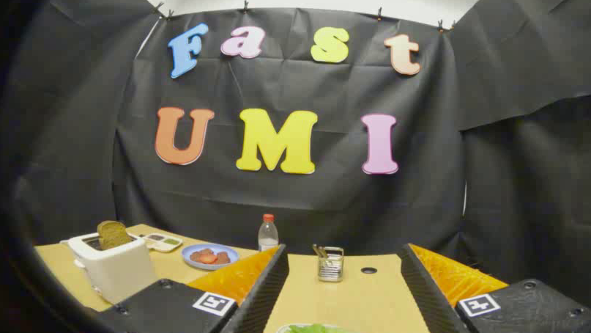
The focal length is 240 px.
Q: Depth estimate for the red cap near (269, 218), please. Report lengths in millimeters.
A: 732 mm.
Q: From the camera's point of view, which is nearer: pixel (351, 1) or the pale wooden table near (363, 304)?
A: The pale wooden table near (363, 304).
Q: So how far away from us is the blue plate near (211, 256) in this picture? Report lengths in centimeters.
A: 73.7 cm.
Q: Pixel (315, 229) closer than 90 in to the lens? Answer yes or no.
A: Yes.
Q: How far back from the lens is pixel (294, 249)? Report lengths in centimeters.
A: 102.7 cm.
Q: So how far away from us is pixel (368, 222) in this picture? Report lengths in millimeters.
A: 1030 mm.
